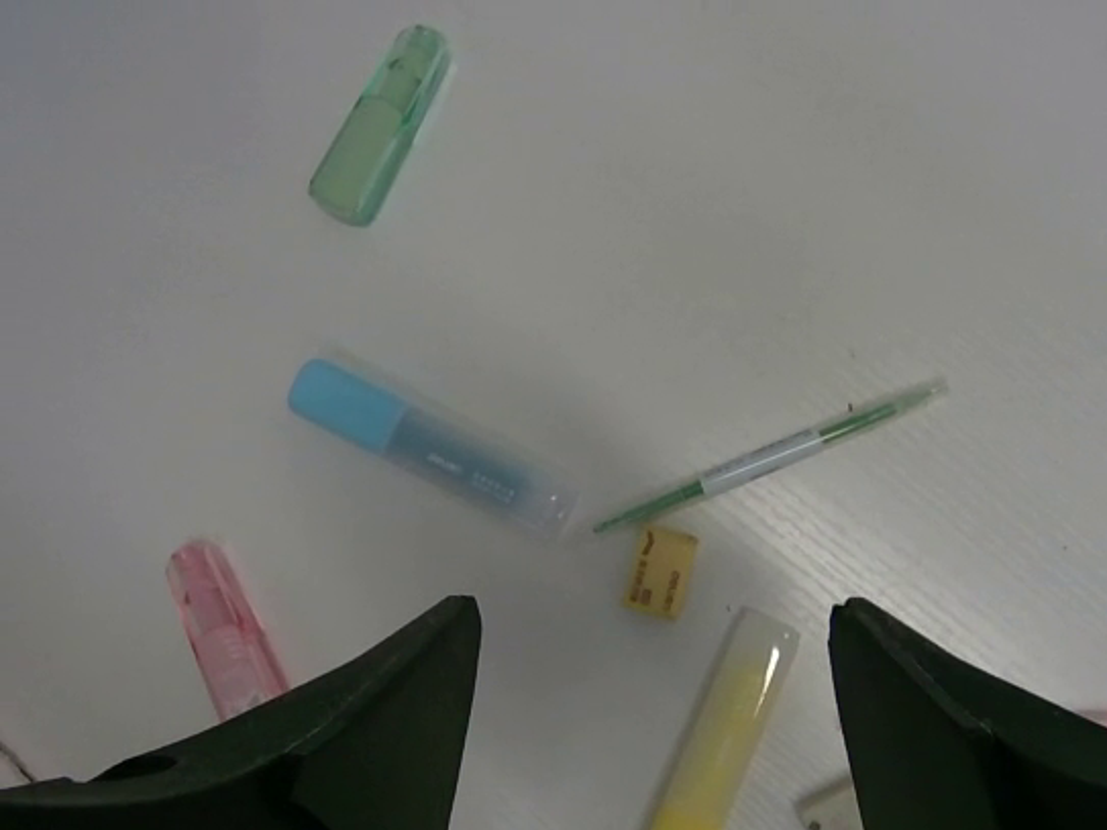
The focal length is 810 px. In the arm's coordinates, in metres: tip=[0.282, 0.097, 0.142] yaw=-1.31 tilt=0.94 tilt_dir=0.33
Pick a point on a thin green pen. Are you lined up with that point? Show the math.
Thin green pen: at (804, 443)
Where the gripper would land if lowered vertically: (692, 590)
Offset right in the image ≈ 0.043 m
Offset up in the image ≈ 0.056 m
Image right, in the arm's axes = (cos(yaw), sin(yaw)) = (cos(-1.31), sin(-1.31)) = (0.258, -0.966)
Image up, in the arm's axes = (-sin(yaw), cos(yaw)) = (0.966, 0.258)
Move = offset right × image right + offset up × image up = 0.043 × (0.258, -0.966) + 0.056 × (0.966, 0.258) = (0.065, -0.027) m
New position = tip + move = (0.282, 0.097) + (0.065, -0.027) = (0.347, 0.070) m
Length of the move = √(0.065² + (-0.027)²) = 0.070 m
Lined up (within 0.02 m)? 0.070 ≥ 0.02, so no
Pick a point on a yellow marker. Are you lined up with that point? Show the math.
Yellow marker: at (686, 826)
Where the gripper would land if lowered vertically: (692, 590)
Offset right in the image ≈ -0.002 m
Offset up in the image ≈ -0.085 m
Image right, in the arm's axes = (cos(yaw), sin(yaw)) = (cos(-1.31), sin(-1.31)) = (0.258, -0.966)
Image up, in the arm's axes = (-sin(yaw), cos(yaw)) = (0.966, 0.258)
Move = offset right × image right + offset up × image up = -0.002 × (0.258, -0.966) + (-0.085) × (0.966, 0.258) = (-0.083, -0.020) m
New position = tip + move = (0.282, 0.097) + (-0.083, -0.020) = (0.199, 0.077) m
Length of the move = √((-0.083)² + (-0.020)²) = 0.085 m
Lined up (within 0.02 m)? 0.085 ≥ 0.02, so no
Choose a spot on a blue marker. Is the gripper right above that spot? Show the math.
Blue marker: at (355, 408)
Where the gripper would land if lowered vertically: (692, 590)
Offset right in the image ≈ -0.128 m
Offset up in the image ≈ 0.069 m
Image right, in the arm's axes = (cos(yaw), sin(yaw)) = (cos(-1.31), sin(-1.31)) = (0.258, -0.966)
Image up, in the arm's axes = (-sin(yaw), cos(yaw)) = (0.966, 0.258)
Move = offset right × image right + offset up × image up = -0.128 × (0.258, -0.966) + 0.069 × (0.966, 0.258) = (0.034, 0.141) m
New position = tip + move = (0.282, 0.097) + (0.034, 0.141) = (0.316, 0.238) m
Length of the move = √(0.034² + 0.141²) = 0.145 m
Lined up (within 0.02 m)? 0.145 ≥ 0.02, so no
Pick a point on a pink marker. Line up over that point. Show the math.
Pink marker: at (233, 653)
Where the gripper would land if lowered vertically: (692, 590)
Offset right in the image ≈ -0.180 m
Offset up in the image ≈ -0.024 m
Image right, in the arm's axes = (cos(yaw), sin(yaw)) = (cos(-1.31), sin(-1.31)) = (0.258, -0.966)
Image up, in the arm's axes = (-sin(yaw), cos(yaw)) = (0.966, 0.258)
Move = offset right × image right + offset up × image up = -0.180 × (0.258, -0.966) + (-0.024) × (0.966, 0.258) = (-0.070, 0.168) m
New position = tip + move = (0.282, 0.097) + (-0.070, 0.168) = (0.212, 0.265) m
Length of the move = √((-0.070)² + 0.168²) = 0.182 m
Already lined up (within 0.02 m)? 0.182 ≥ 0.02, so no
